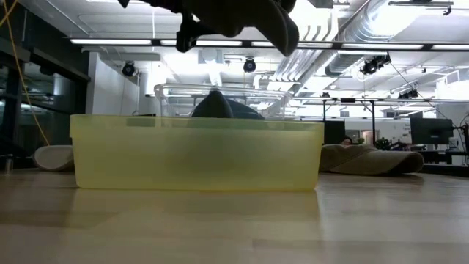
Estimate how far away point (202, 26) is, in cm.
41.3
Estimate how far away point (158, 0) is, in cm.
41.1
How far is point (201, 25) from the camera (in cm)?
41.8
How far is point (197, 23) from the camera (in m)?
0.424
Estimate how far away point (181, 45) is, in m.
0.438
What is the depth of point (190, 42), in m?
0.460
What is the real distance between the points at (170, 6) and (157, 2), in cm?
2.5
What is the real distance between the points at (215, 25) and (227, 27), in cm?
2.3
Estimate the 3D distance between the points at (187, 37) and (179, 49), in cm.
2.8
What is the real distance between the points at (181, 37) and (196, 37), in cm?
3.0
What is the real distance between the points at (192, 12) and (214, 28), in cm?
5.3
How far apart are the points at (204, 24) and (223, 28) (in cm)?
3.5
